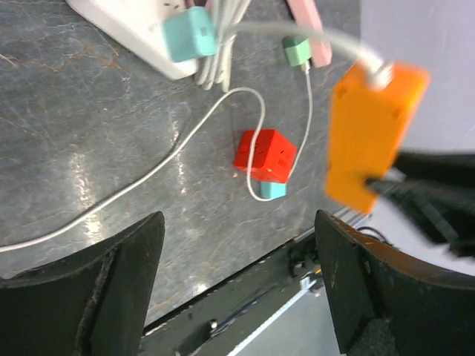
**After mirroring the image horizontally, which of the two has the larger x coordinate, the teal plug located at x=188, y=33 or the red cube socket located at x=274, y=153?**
The teal plug.

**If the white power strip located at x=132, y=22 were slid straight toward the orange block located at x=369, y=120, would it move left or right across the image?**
Right.

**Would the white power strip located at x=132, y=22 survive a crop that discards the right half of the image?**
Yes.

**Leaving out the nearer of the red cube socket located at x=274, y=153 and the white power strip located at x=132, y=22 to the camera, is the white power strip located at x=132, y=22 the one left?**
No.

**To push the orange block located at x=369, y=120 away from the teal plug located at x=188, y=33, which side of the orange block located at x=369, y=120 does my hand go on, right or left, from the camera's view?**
Left.

